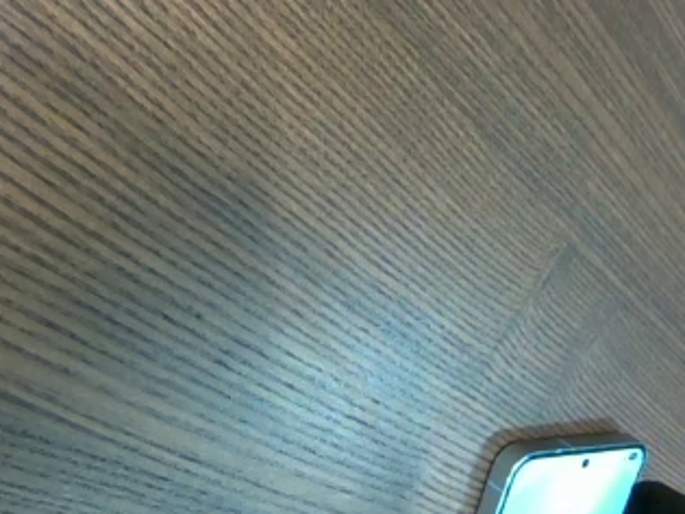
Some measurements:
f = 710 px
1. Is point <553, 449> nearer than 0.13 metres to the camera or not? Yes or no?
No.
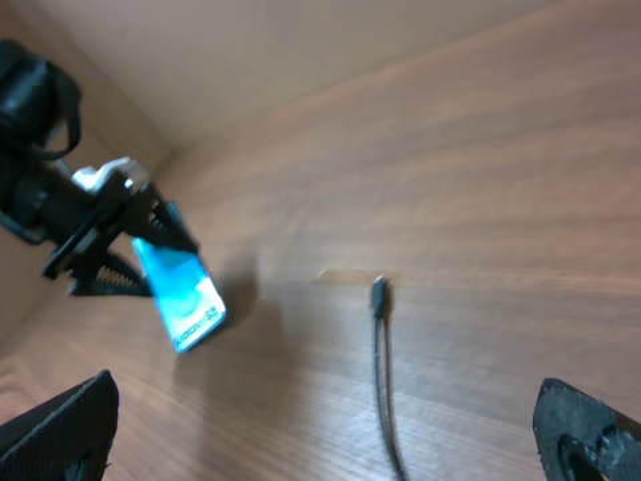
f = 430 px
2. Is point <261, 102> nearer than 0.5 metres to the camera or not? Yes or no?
No.
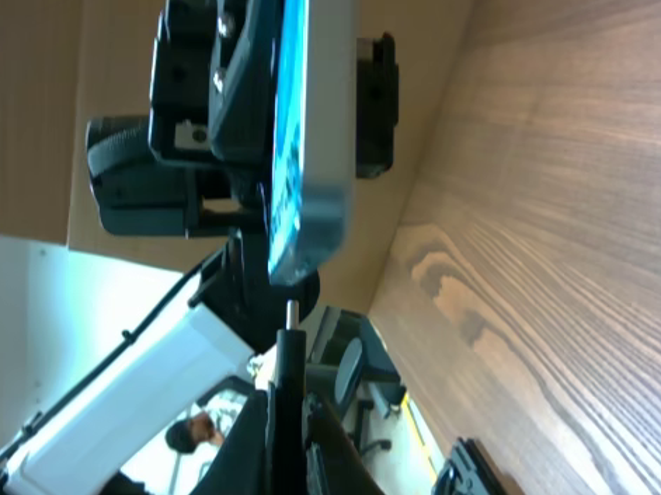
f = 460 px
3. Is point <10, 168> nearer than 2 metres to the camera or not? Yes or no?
Yes.
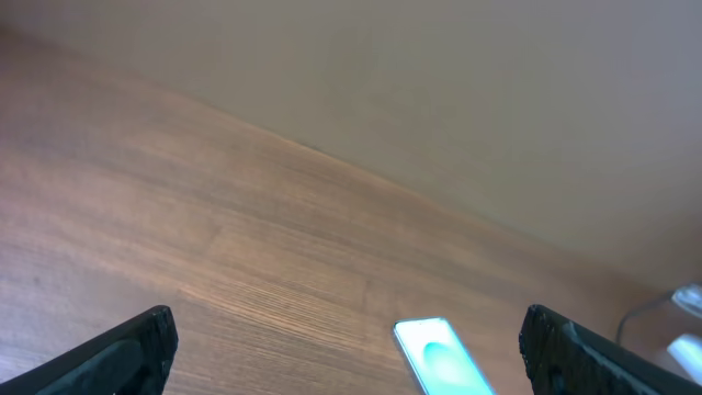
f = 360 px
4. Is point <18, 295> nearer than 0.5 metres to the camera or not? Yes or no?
Yes.
